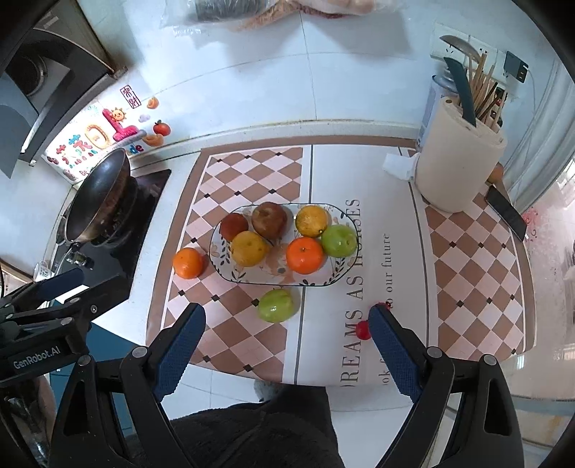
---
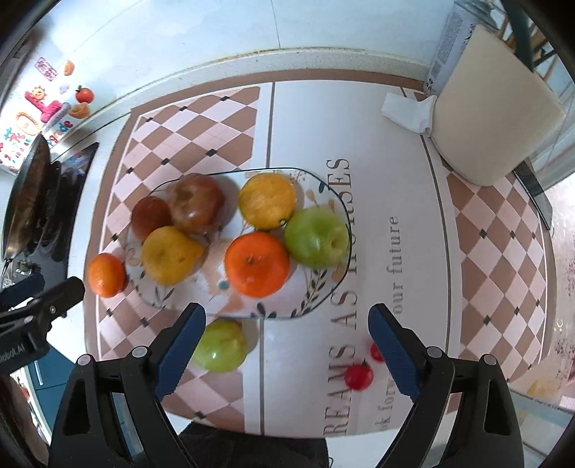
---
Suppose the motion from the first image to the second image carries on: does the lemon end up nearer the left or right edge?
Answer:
left
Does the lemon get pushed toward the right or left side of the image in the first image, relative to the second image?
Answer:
right
